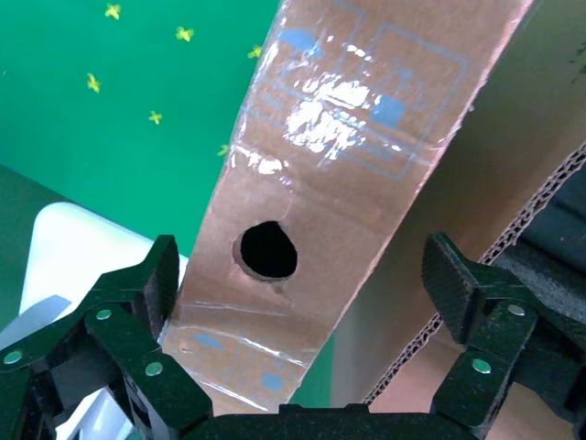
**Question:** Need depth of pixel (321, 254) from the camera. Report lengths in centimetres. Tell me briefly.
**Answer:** Roughly 11.1 cm.

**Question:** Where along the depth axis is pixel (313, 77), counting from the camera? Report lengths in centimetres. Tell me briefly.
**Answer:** I'd say 9.5 cm.

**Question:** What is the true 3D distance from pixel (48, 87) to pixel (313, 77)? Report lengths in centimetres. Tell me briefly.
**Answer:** About 35.3 cm.

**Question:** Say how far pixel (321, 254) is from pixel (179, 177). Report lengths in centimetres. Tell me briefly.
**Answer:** Straight line: 29.0 cm.

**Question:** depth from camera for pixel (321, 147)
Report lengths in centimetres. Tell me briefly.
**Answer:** Pixel (321, 147) sits about 10.0 cm away.

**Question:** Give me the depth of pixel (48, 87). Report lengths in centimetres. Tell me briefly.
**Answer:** The camera is 35.2 cm from pixel (48, 87).

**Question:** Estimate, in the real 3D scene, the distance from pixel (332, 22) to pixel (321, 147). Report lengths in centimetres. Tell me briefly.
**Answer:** The distance is about 2.8 cm.

